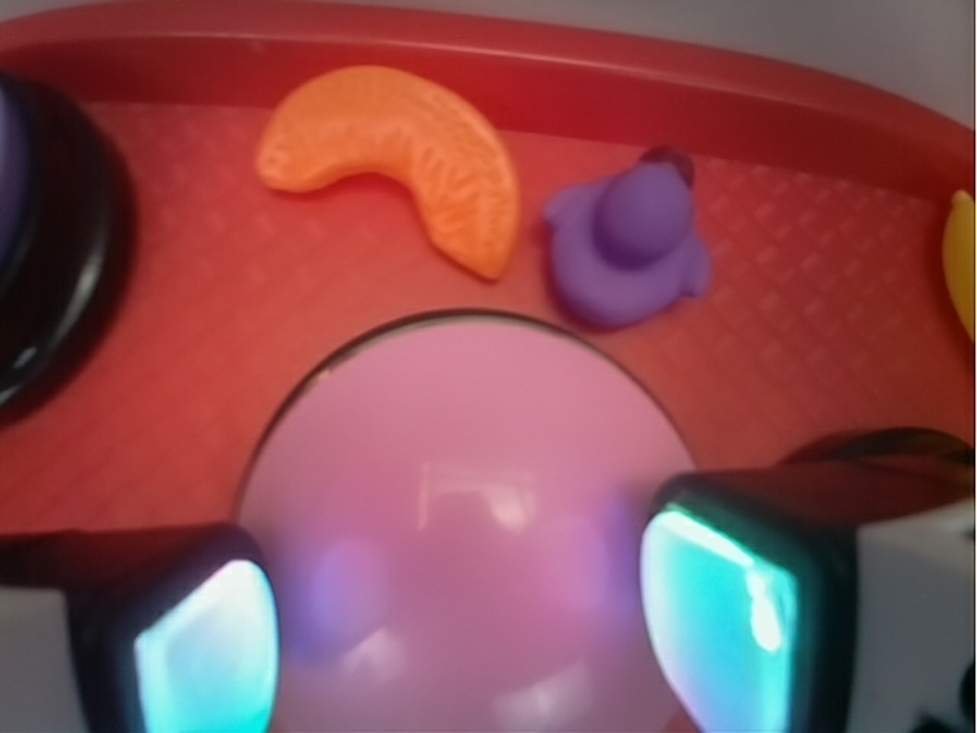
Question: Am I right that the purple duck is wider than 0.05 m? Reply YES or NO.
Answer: NO.

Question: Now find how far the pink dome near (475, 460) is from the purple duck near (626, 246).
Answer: ~0.050 m.

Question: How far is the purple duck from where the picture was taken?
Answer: ~0.093 m.

